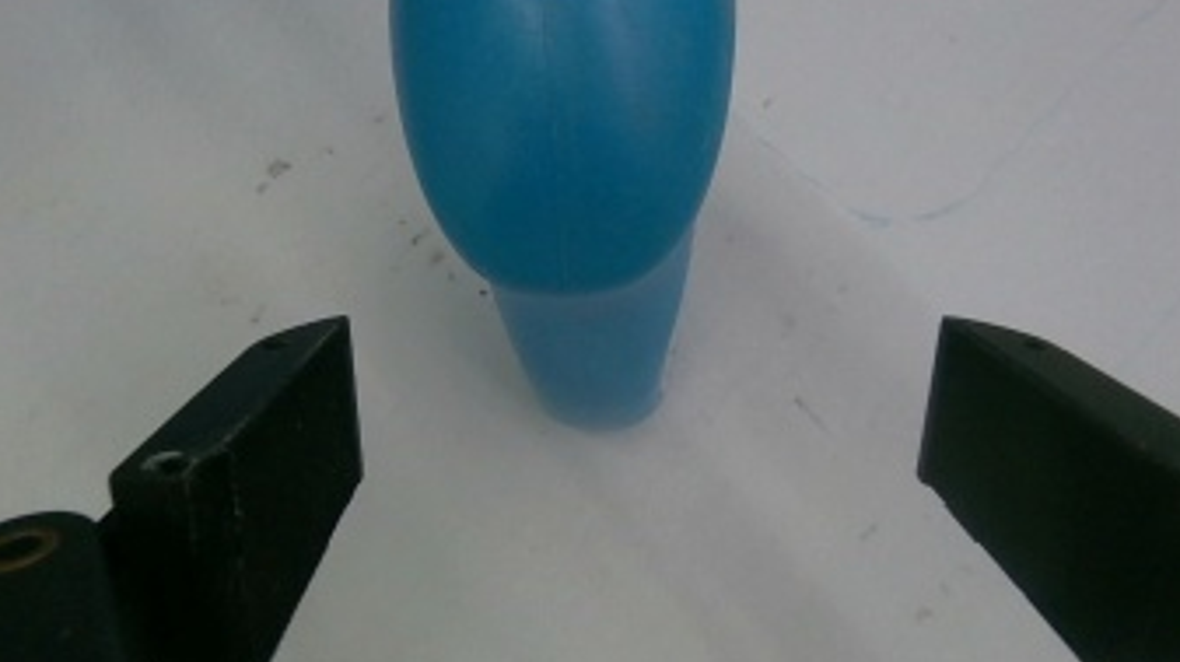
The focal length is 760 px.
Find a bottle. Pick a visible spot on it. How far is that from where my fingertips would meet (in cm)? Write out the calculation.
Where the fingertips would meet: at (628, 376), depth ≈ 11.2 cm
Bottle: at (575, 162), depth ≈ 10.6 cm
Forward = object depth - fingertip depth = 10.6 - 11.2 = -0.6 cm
Right of the fingertips ≈ -0.8 cm
Down from the fingertips ≈ -3.0 cm
Total distance = √(forward² + right² + down²) = √((-0.6)² + (-0.8)² + (-3.0)²) = 3.2 cm
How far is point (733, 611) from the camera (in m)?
0.227
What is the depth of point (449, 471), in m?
0.247
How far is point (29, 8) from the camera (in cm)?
32.2
